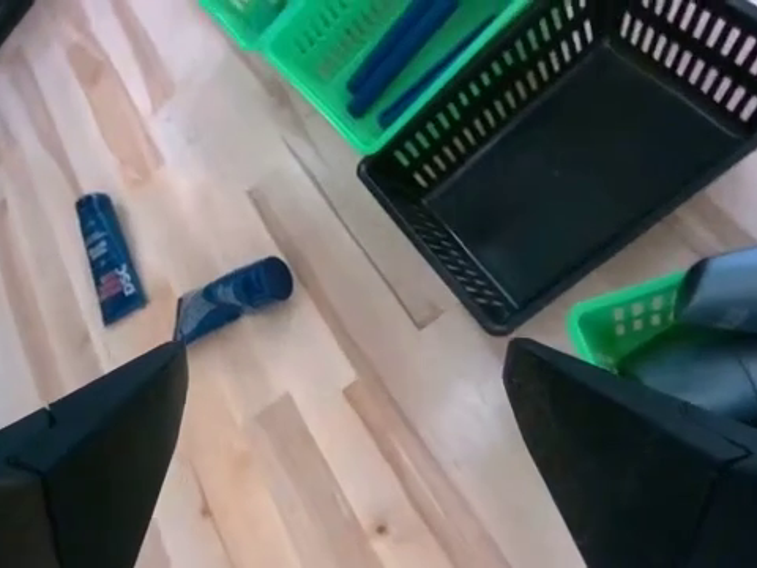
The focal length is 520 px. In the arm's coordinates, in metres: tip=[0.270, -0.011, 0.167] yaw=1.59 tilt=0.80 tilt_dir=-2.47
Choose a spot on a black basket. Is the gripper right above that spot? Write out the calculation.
Black basket: at (625, 93)
Where the gripper would land: (516, 395)
Offset right in the image ≈ 0.066 m
Offset up in the image ≈ 0.146 m
Image right, in the arm's axes = (cos(yaw), sin(yaw)) = (cos(1.59), sin(1.59)) = (-0.019, 1.000)
Image up, in the arm's axes = (-sin(yaw), cos(yaw)) = (-1.000, -0.019)
Move = offset right × image right + offset up × image up = 0.066 × (-0.019, 1.000) + 0.146 × (-1.000, -0.019) = (-0.147, 0.063) m
New position = tip + move = (0.270, -0.011) + (-0.147, 0.063) = (0.123, 0.052) m
Length of the move = √((-0.147)² + 0.063²) = 0.160 m
Lined up (within 0.02 m)? 0.160 ≥ 0.02, so no
